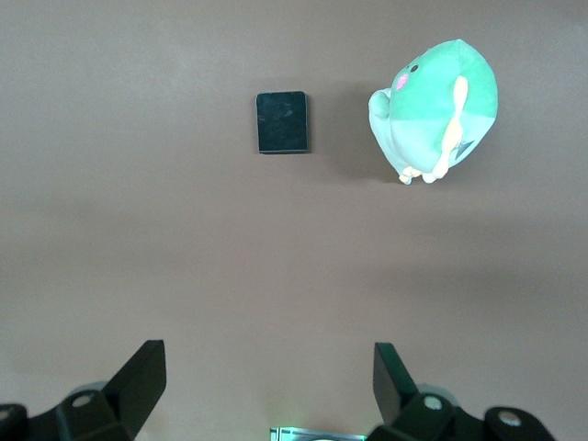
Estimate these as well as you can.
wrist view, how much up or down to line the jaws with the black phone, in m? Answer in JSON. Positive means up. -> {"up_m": 0.165}
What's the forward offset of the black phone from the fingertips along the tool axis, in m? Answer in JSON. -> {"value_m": 0.371}
